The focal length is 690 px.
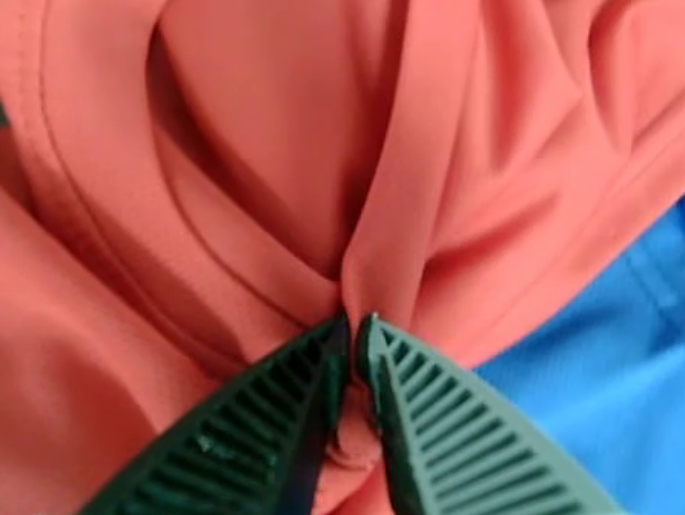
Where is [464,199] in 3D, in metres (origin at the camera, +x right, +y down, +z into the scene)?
(0.024, -0.011, 0.134)

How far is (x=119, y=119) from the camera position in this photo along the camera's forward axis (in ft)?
0.424

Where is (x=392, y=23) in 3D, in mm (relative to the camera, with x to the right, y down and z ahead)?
(10, -45, 133)

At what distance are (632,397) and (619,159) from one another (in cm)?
5.2

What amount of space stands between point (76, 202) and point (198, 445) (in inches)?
2.21

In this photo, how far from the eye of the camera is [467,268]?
0.137 metres

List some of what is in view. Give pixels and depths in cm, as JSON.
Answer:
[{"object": "crumpled red shirt", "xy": [357, 94], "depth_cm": 13.5}, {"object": "blue shirt", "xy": [662, 372], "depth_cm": 14.9}]

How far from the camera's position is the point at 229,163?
0.440ft

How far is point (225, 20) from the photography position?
0.133m

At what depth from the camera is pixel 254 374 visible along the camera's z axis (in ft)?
0.361

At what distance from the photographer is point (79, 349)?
0.414ft

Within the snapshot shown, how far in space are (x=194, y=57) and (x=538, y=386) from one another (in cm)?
9.9

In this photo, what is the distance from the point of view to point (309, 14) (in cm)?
13.3

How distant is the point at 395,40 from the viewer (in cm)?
13.3

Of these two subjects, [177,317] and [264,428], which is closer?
[264,428]

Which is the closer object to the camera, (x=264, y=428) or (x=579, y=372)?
(x=264, y=428)

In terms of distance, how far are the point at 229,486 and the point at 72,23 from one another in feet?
0.291

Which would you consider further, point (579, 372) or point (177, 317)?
point (579, 372)
